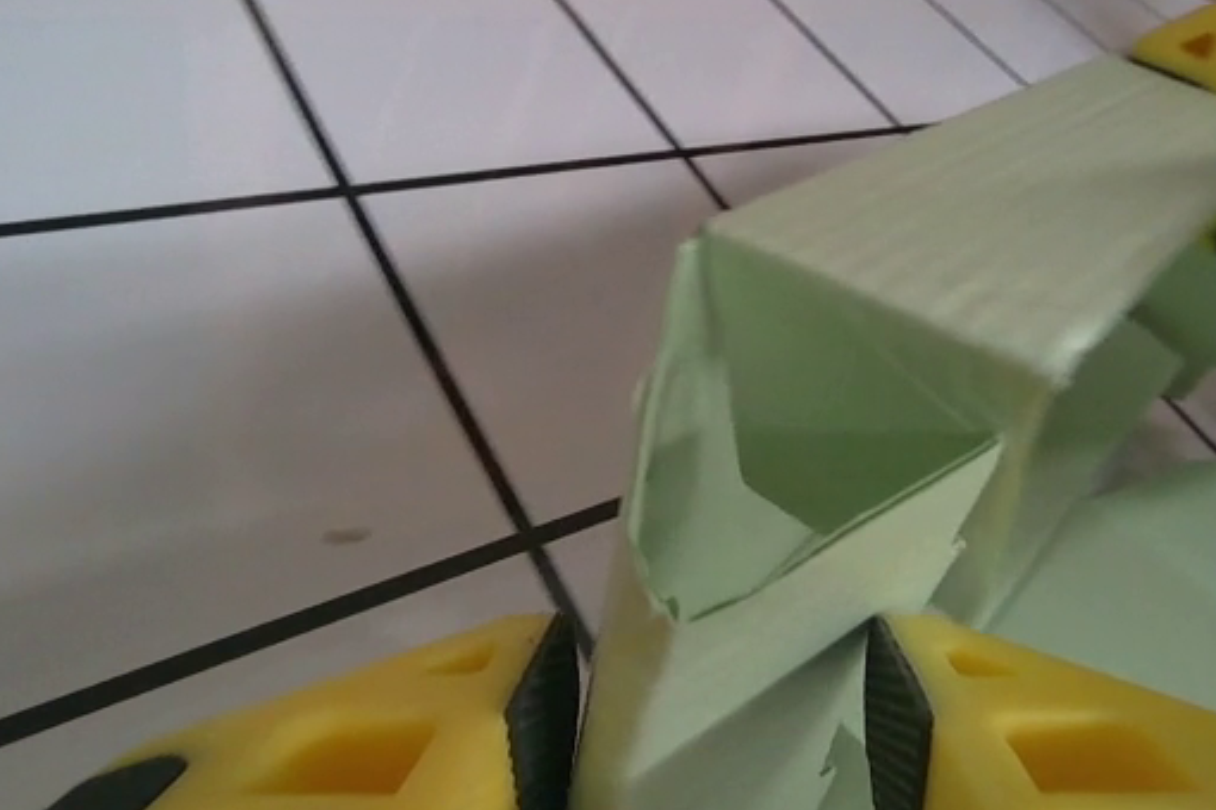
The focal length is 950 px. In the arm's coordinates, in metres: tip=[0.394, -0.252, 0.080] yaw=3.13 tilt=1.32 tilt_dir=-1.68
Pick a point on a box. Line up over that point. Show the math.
Box: at (904, 334)
Going straight down, the gripper lands at: (722, 658)
Gap right in the image ≈ 0.004 m
Gap up in the image ≈ 0.013 m
Image right, in the arm's axes = (cos(yaw), sin(yaw)) = (cos(3.13), sin(3.13)) = (-1.000, 0.012)
Image up, in the arm's axes = (-sin(yaw), cos(yaw)) = (-0.012, -1.000)
Move = gap right · image right + gap up · image up = 0.004 · (-1.000, 0.012) + 0.013 · (-0.012, -1.000) = (-0.004, -0.013) m
Target = tip + move = (0.394, -0.252) + (-0.004, -0.013) = (0.390, -0.265) m
Length of the move = √((-0.004)² + (-0.013)²) = 0.014 m
Lined up before moving (within 0.02 m)? 0.014 < 0.02, so yes
